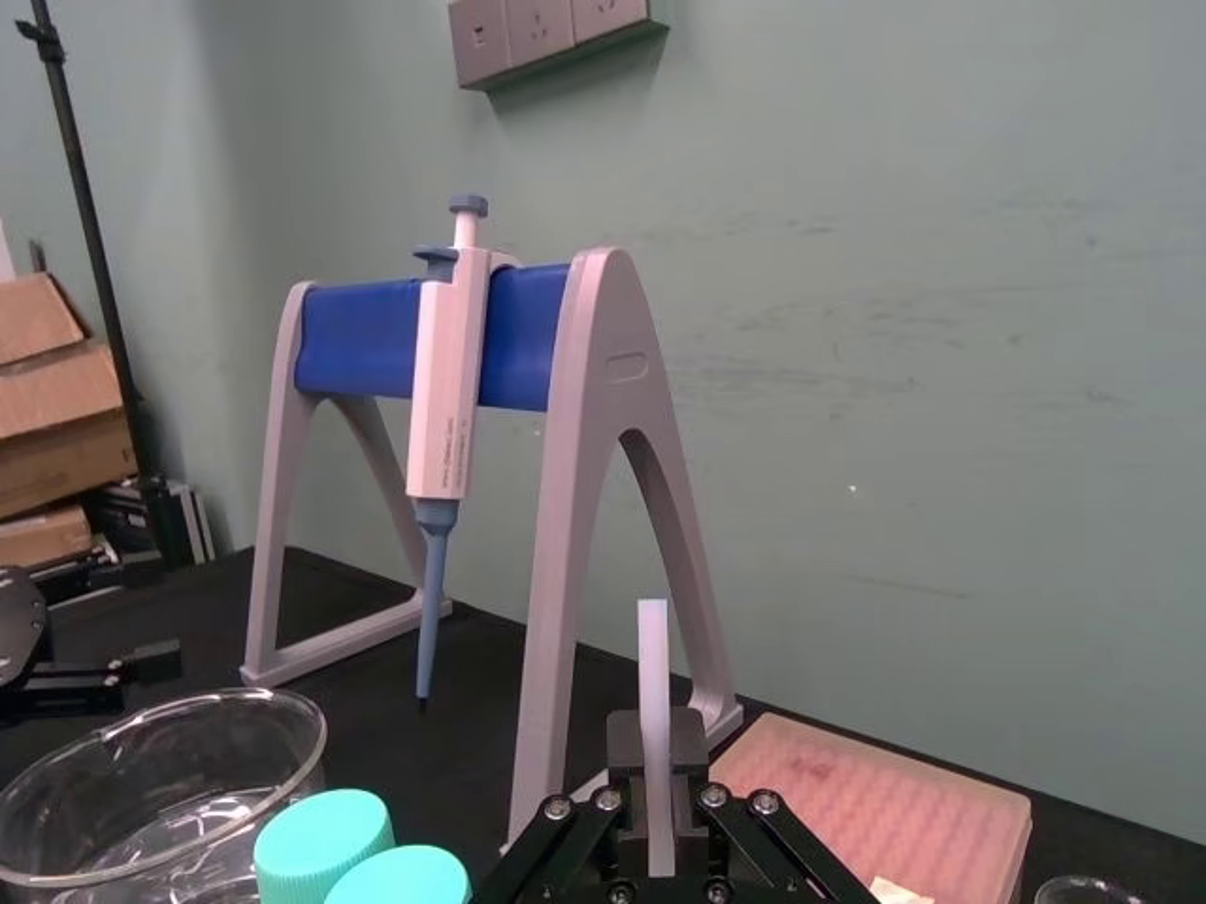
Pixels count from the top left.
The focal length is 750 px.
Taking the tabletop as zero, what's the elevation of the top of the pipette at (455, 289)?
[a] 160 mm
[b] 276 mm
b
